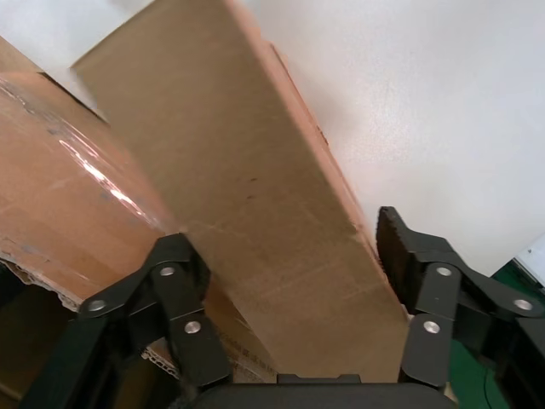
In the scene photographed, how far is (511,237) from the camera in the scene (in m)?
0.371

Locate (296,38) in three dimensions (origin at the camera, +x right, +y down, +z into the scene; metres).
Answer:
(0.019, -0.130, 0.292)

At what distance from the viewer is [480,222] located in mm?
363

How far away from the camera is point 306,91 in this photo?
0.307 m

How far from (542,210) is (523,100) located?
0.114m

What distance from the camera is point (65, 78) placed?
0.956 ft

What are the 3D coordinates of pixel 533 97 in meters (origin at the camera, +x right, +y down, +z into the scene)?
(0.223, -0.091, 0.318)

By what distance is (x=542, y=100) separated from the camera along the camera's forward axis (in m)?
0.319

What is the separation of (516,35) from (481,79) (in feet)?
0.130

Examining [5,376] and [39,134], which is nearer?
[39,134]

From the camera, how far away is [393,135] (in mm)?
325

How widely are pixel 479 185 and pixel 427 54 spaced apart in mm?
132

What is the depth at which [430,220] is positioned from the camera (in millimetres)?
359

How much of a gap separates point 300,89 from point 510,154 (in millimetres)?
202

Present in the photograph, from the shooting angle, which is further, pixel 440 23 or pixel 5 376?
pixel 5 376

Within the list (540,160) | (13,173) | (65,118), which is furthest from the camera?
(540,160)

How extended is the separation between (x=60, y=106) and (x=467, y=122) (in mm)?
329

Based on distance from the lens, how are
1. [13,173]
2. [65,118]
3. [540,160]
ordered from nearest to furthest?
[13,173]
[65,118]
[540,160]

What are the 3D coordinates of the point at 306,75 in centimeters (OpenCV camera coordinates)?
(2.8, -10.5, 30.3)

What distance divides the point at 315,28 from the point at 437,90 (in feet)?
0.377

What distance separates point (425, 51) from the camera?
0.983 feet

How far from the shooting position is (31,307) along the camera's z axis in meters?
0.435

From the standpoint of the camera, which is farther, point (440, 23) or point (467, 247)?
point (467, 247)
